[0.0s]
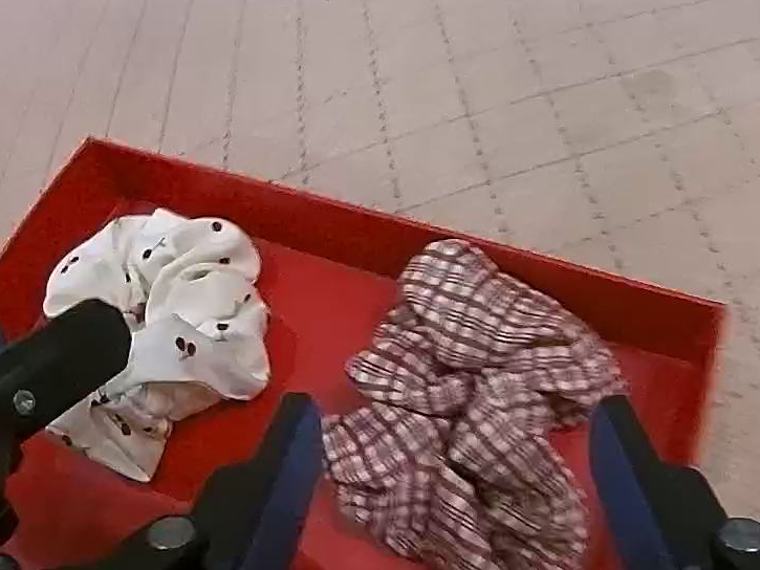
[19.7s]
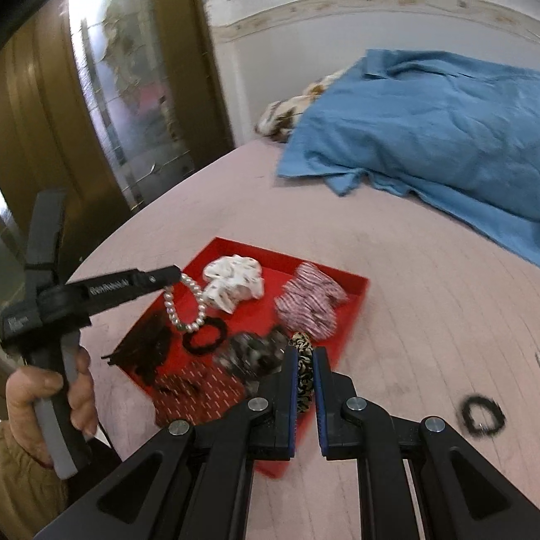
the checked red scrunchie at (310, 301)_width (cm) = 7.2
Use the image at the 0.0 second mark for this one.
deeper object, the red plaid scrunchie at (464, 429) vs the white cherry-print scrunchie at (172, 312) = white cherry-print scrunchie
